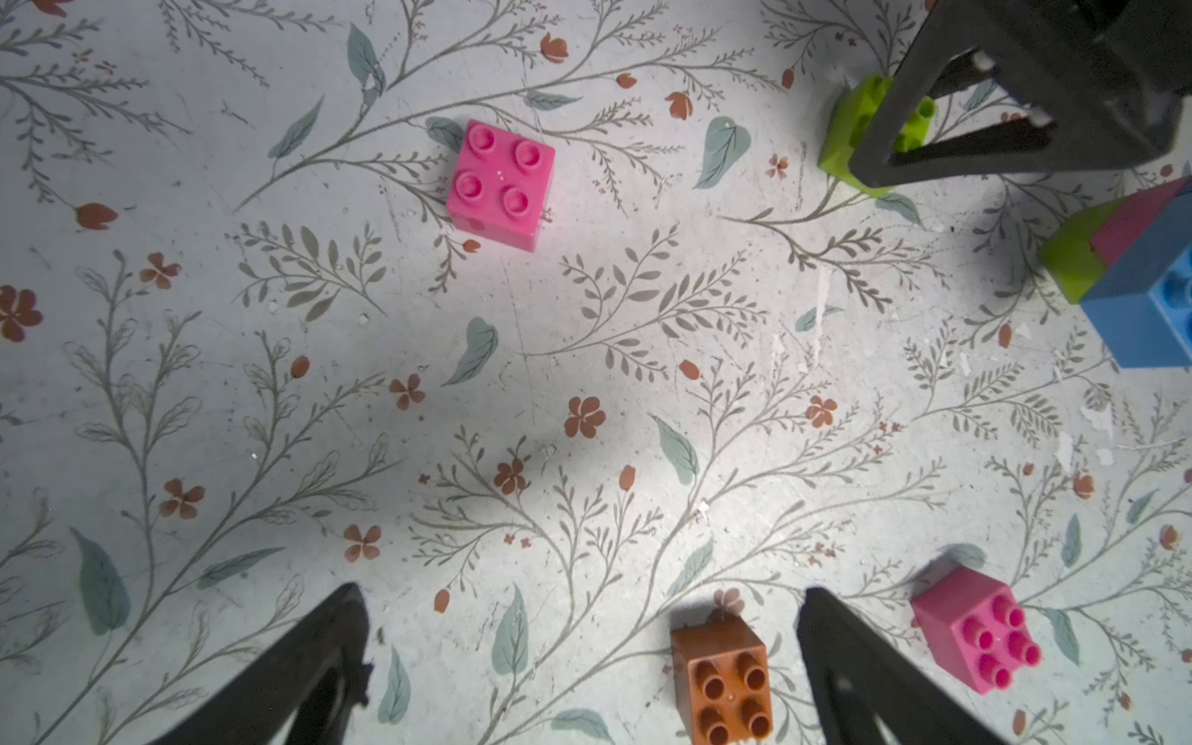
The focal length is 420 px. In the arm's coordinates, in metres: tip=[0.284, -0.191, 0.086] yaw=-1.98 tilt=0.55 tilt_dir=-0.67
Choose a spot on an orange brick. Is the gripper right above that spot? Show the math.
Orange brick: at (722, 678)
Where the gripper would land: (568, 521)
Error right in the image: about 0.054 m
Error up in the image: about -0.050 m
Image right, in the arm's axes = (cos(yaw), sin(yaw)) = (cos(-1.98), sin(-1.98)) = (-0.398, -0.917)
Image up, in the arm's axes = (-sin(yaw), cos(yaw)) = (0.917, -0.398)
Move = error right * image right + error up * image up = 0.054 * (-0.398, -0.917) + (-0.050) * (0.917, -0.398) = (-0.067, -0.030) m
Target = tip + move = (0.284, -0.191) + (-0.067, -0.030) = (0.217, -0.221) m
Length of the move = sqrt((-0.067)^2 + (-0.030)^2) = 0.073 m
Lined up (within 0.02 m)? 0.073 >= 0.02, so no
